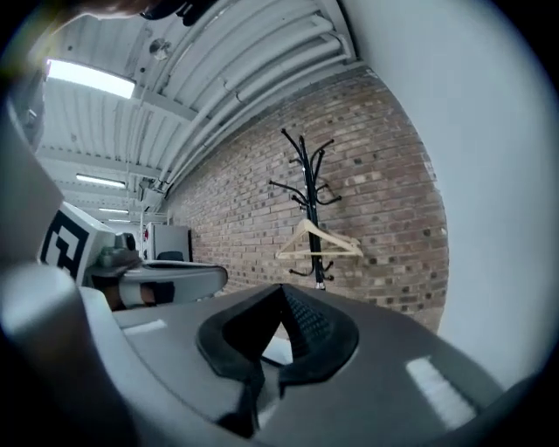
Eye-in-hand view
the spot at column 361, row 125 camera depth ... 64.0 centimeters.
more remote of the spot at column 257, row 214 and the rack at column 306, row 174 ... The spot at column 257, row 214.
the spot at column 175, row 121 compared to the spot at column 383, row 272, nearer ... The spot at column 383, row 272.
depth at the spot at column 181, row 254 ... 118.7 centimeters.
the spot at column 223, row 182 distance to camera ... 134.0 centimeters.
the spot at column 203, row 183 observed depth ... 161.2 centimeters.
